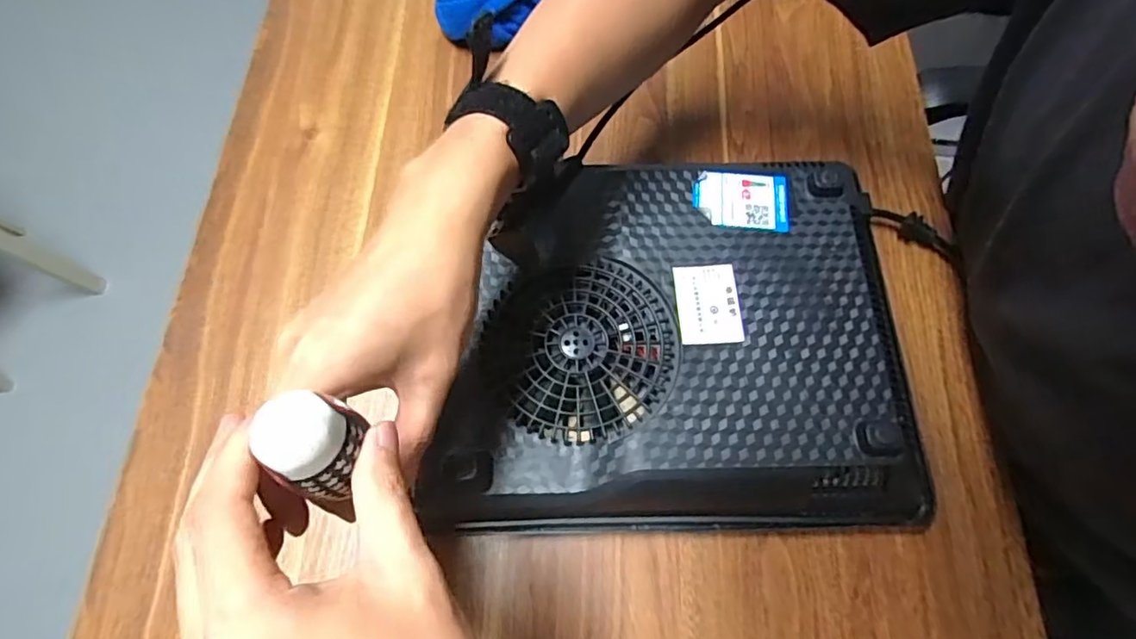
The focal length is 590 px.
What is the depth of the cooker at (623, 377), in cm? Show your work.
Opposite edges: (416, 487), (933, 487)
Physical size ≈ 35.1 cm
Apparent size = 933 − 416 = 517 px
Distance = focal length × physical size ÷ apparent size = 590 × 35.1 ÷ 517 = 40.1 cm
